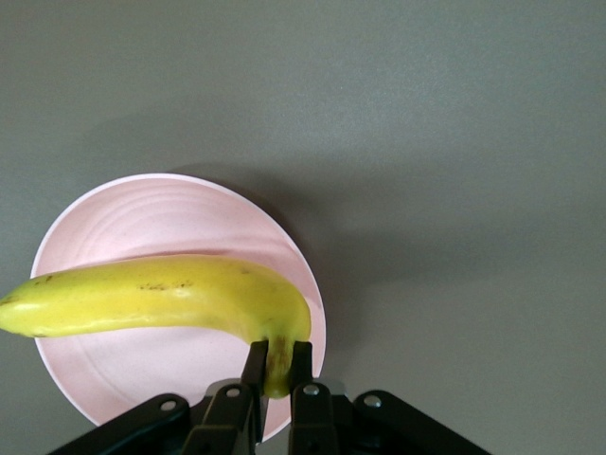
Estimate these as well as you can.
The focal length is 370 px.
Find the banana and give the pixel. Answer "N/A" if you can't see it. Answer: (161, 295)
How far does the spot at pixel (292, 128) sit from the pink plate @ (143, 219)? Spell it out. Answer "N/A" if you can't see it. Answer: eleven centimetres
Q: distance between the spot at pixel (110, 122) and the spot at pixel (324, 140)? Spell it out. Answer: fourteen centimetres
